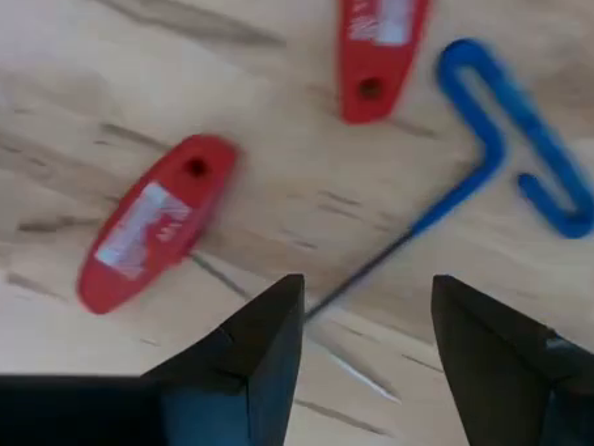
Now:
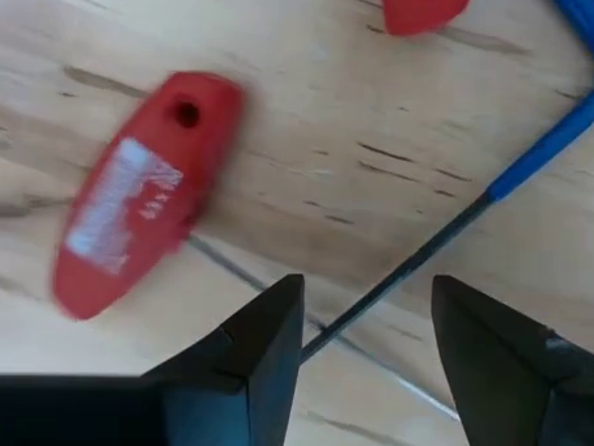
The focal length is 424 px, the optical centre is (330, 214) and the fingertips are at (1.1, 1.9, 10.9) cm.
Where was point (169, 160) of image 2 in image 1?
[182, 198]
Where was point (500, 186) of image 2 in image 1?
[421, 224]
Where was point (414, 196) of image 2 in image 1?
[359, 230]
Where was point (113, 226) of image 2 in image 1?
[135, 245]
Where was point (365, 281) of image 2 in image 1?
[322, 290]
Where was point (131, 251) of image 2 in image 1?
[146, 263]
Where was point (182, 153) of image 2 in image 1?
[191, 194]
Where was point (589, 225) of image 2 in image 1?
[481, 255]
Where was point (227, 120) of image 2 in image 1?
[226, 173]
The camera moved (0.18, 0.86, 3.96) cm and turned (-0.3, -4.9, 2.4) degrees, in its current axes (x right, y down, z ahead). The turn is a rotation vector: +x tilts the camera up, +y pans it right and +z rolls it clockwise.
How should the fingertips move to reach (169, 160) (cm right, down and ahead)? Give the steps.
In image 1: (182, 198)
Lens distortion: small
Corrected for the turn = (182, 198) rotated by (0.3, 4.9, -2.4) degrees = (221, 202)
Parallax in x = 221 - 169 = 52 px
Pixels from centre = 221 - 330 = -109 px
Depth = (focal length * move right - pixels from centre * move ahead) / parallax = (424 * 0.18 - (-109) * 3.96) / 52 = (76.32 - (-431.64)) / 52 = 507.96 / 52 = 9.8 cm
Right of the camera = (x - centre x) * depth / focal length = (169 - 330) * 9.8 / 424 = -3.7 cm
Down from the camera = (y - centre y) * depth / focal length = (160 - 214) * 9.8 / 424 = -1.2 cm
Offset = (right, down, depth) - fingertips = (-3.7, -1.2, 9.8) - (1.1, 1.9, 10.9) = (-4.8, -3.1, -1.1) cm
Between the fingers? no
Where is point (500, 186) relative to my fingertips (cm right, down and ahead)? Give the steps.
In image 1: (421, 224)
Lens distortion: small
Corrected for the turn = (421, 224) rotated by (0.3, 4.9, -2.4) degrees = (460, 217)
Parallax in x = 460 - 500 = -40 px
Pixels from centre = 460 - 330 = 130 px
Depth = (focal length * move right - pixels from centre * move ahead) / parallax = (424 * 0.18 - 130 * 3.96) / (-40) = (76.32 - 514.8) / (-40) = -438.48 / (-40) = 11.0 cm
Right of the camera = (x - centre x) * depth / focal length = (500 - 330) * 11.0 / 424 = 4.4 cm
Down from the camera = (y - centre y) * depth / focal length = (186 - 214) * 11.0 / 424 = -0.7 cm
Offset = (right, down, depth) - fingertips = (4.4, -0.7, 11.0) - (1.1, 1.9, 10.9) = (3.3, -2.6, 0.1) cm
Between the fingers? no
